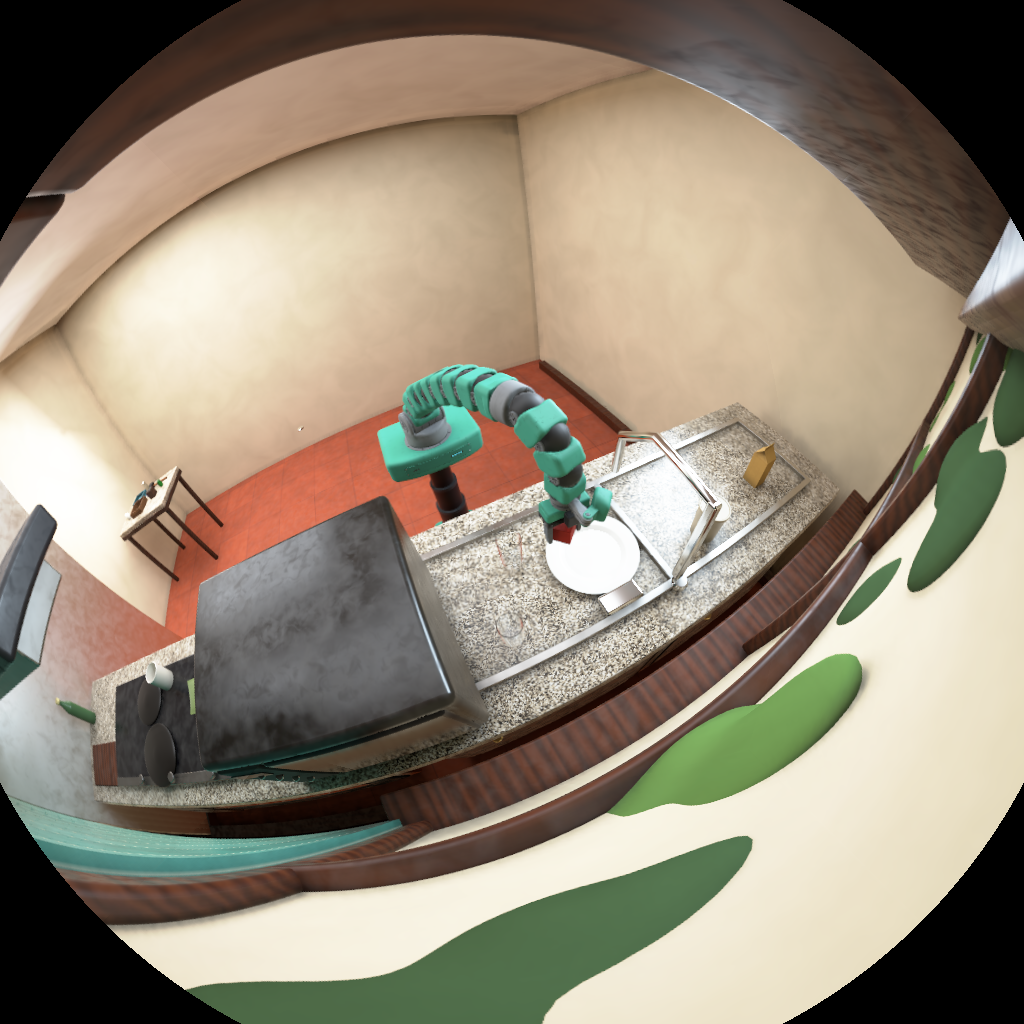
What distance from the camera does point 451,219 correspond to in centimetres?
224.6

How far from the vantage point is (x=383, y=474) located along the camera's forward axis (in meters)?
2.740

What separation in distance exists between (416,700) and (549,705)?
0.415 metres

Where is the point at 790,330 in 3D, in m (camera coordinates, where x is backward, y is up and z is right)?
(-1.093, 0.838, 1.286)

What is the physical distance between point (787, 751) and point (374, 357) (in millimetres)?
3519

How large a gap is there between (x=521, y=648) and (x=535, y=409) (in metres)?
0.592

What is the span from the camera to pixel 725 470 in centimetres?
116.9

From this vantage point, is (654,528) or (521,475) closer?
(654,528)

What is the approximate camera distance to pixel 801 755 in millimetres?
101

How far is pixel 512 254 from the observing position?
106.40 inches

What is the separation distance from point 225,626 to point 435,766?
1323 mm

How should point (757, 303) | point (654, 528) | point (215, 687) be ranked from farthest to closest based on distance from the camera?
1. point (757, 303)
2. point (654, 528)
3. point (215, 687)

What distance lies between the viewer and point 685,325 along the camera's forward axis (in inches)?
66.91

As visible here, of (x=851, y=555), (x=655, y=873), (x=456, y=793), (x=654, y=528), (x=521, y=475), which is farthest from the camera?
(x=521, y=475)

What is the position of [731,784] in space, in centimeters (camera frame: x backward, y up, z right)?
(-12.5, -15.2, 12.3)

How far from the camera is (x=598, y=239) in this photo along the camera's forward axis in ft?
6.301

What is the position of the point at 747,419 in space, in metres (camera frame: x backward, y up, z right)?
(-1.356, 0.439, 1.117)

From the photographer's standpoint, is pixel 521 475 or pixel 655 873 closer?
pixel 655 873

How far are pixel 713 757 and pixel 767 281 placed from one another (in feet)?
6.092

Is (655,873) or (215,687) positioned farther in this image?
(215,687)

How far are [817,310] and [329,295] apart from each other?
10.927 feet

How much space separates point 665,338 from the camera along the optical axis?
1.907 m

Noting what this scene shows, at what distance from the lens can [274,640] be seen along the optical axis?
0.541 metres
